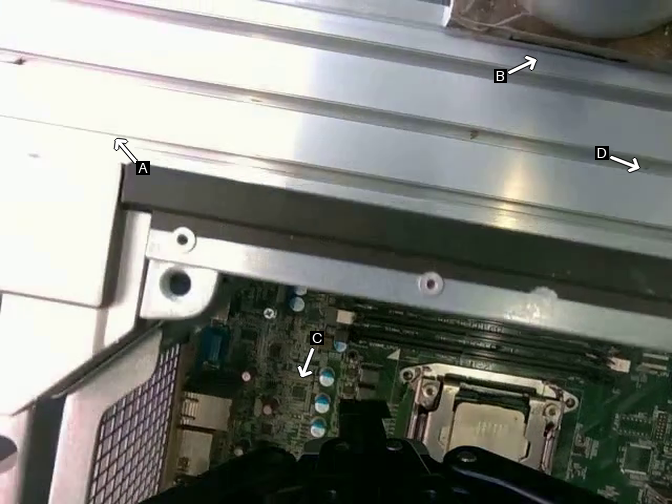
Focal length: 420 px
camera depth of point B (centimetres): 25.7
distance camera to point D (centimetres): 26.1
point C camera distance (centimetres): 23.6
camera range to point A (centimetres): 24.7
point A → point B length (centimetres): 26.0
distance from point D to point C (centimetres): 24.6
